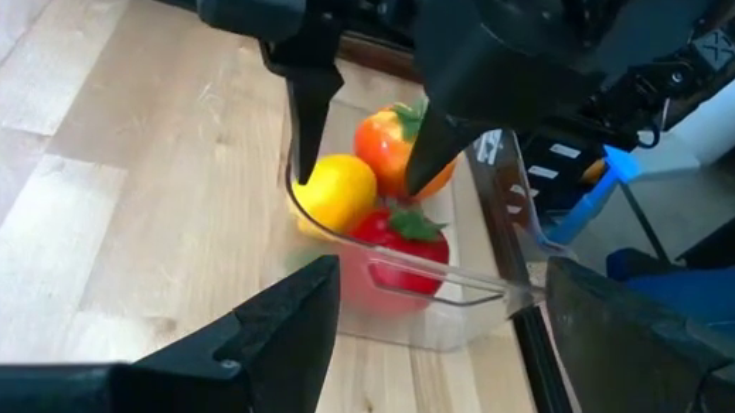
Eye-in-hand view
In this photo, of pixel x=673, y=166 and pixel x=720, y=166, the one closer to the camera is pixel x=673, y=166.
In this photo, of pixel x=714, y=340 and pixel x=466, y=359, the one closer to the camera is pixel x=714, y=340.
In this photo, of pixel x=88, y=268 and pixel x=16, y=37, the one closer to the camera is pixel x=88, y=268.
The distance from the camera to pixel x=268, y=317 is 74 millimetres.
